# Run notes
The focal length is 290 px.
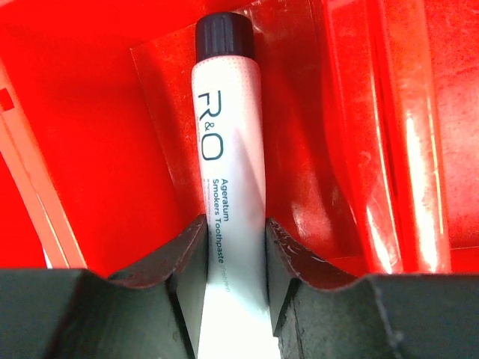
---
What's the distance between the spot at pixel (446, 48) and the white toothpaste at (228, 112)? 100 mm
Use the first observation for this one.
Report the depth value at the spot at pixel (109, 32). 128 mm
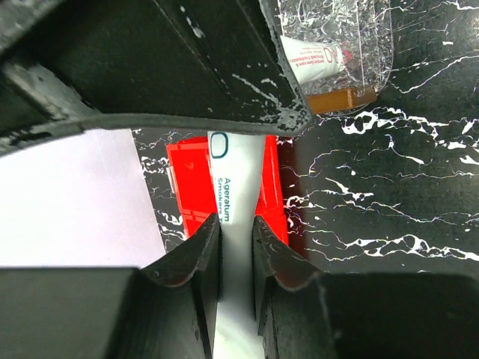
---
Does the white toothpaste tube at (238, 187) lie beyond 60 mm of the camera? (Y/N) Y
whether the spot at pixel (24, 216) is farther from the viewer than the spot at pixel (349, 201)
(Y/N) Y
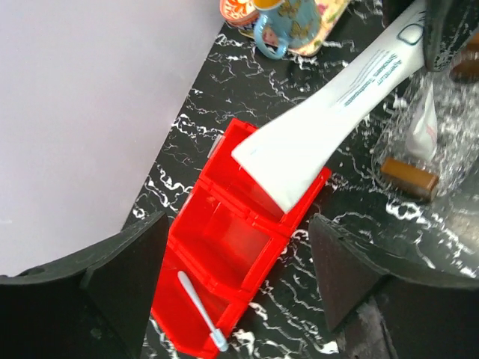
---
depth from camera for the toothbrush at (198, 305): 500 mm
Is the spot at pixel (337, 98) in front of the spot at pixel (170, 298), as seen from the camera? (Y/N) Y
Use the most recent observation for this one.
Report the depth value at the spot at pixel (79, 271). 73 mm
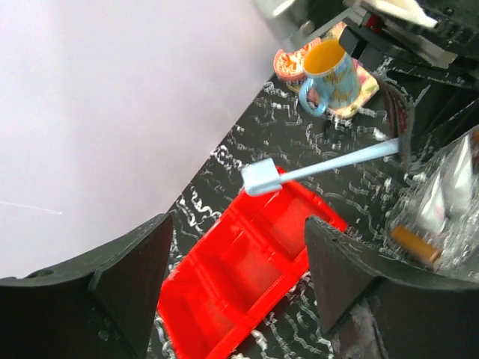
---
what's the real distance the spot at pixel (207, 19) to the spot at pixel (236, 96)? 194 mm
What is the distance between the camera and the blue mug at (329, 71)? 512 mm
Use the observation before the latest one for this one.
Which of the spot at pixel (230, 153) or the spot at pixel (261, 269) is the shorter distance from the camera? The spot at pixel (261, 269)
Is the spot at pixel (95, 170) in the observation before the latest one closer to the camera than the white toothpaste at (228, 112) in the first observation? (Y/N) N
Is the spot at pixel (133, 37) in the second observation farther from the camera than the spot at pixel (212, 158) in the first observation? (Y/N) N
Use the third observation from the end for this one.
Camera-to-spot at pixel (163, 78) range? 82 mm
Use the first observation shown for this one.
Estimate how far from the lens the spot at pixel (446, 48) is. 126 mm
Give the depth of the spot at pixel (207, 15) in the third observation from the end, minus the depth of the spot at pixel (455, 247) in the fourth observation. -286 mm
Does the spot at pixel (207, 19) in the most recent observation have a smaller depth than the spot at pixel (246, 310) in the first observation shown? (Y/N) N
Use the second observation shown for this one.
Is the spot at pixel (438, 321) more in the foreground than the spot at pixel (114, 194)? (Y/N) Y
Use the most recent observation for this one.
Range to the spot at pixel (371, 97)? 582 mm
